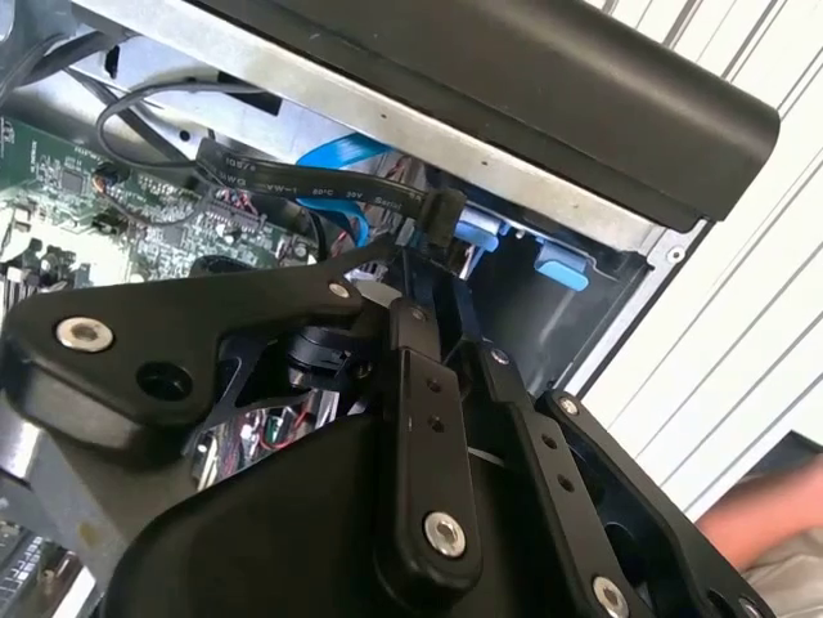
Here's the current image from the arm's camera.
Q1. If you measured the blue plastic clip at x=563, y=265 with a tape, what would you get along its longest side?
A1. I'd guess 16 millimeters.

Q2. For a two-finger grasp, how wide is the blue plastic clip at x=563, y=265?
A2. About 11 millimeters.

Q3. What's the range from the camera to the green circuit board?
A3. Close to 292 millimeters.

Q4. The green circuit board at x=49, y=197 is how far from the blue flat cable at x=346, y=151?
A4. Just about 246 millimeters.

